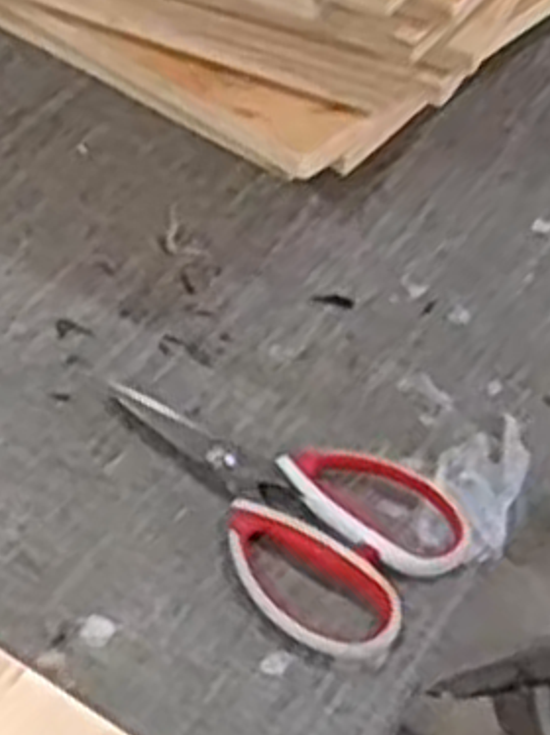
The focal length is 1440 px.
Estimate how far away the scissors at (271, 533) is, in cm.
67.0
